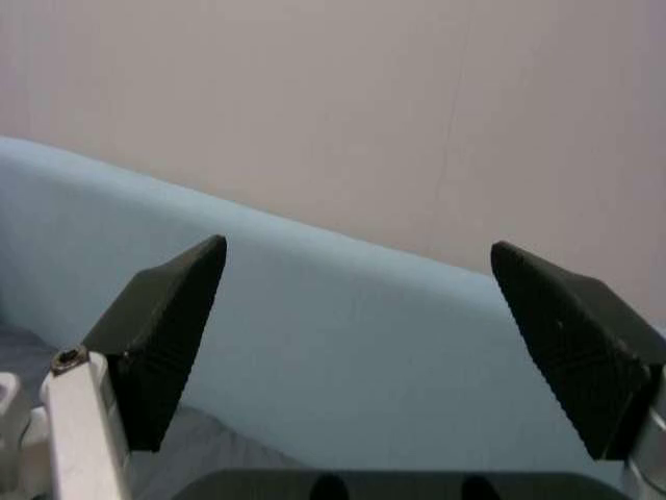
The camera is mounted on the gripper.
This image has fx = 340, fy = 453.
Camera-to-spot at pixel (68,169) range?
467 millimeters.

Compute the depth of the spot at pixel (619,192) in camera coordinates.
695 millimeters.

farther from camera: the spot at pixel (79,114) or the spot at pixel (439,324)?
The spot at pixel (79,114).

Can you tell how far the spot at pixel (59,61) is from the camera?
916 millimeters.

Determine whether the spot at pixel (25,178) is located at a distance greater than 1000 millimeters from the camera. Write 1 for yes and 0 for no.
0

For the log: distance between the spot at pixel (79,114) and the spot at pixel (619,192)?
1330 millimeters.

does the spot at pixel (607,29) sit further than 1000 millimeters away from the lens
Write 1 for yes and 0 for no.
0

Distance of the spot at pixel (439,324) relative to the spot at pixel (25,178)?
630 millimeters.

